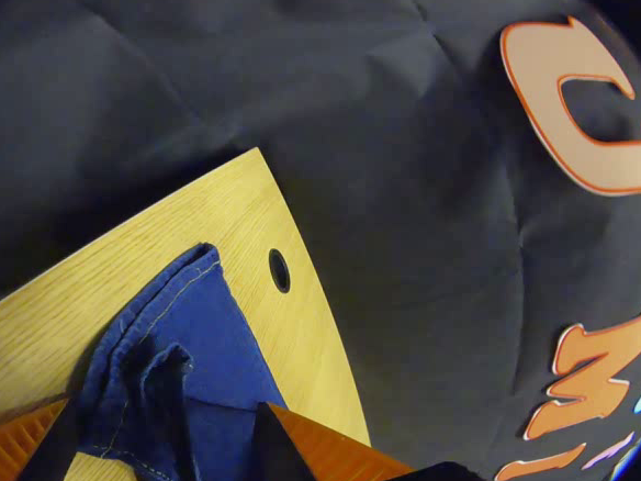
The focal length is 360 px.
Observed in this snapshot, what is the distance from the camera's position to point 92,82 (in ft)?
1.164

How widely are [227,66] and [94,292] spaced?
1.227ft

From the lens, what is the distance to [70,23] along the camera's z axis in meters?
0.278

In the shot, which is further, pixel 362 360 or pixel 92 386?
pixel 362 360

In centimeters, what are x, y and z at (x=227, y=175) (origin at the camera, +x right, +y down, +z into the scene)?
(-10.4, -8.7, 39.2)

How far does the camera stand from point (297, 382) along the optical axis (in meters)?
0.403

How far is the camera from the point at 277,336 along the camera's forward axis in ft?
1.253

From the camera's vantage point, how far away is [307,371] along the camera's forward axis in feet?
1.465

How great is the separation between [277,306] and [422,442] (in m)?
0.634

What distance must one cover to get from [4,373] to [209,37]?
0.447 meters

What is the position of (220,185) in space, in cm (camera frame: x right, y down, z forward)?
(-10.5, -6.9, 36.4)

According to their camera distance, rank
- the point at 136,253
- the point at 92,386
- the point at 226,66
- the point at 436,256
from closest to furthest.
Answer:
the point at 92,386 → the point at 136,253 → the point at 226,66 → the point at 436,256

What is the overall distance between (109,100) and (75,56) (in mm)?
90

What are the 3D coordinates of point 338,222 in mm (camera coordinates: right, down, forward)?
(29, -31, 549)

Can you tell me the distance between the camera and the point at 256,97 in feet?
1.437

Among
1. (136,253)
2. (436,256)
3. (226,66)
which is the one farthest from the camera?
(436,256)

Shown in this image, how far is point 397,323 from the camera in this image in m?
0.606

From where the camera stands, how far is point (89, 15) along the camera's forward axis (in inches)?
11.08

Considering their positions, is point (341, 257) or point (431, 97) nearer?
point (431, 97)

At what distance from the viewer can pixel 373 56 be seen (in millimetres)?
398

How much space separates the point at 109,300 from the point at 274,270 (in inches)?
10.59

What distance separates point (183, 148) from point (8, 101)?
283 mm

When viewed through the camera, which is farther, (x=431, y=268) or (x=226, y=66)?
(x=431, y=268)
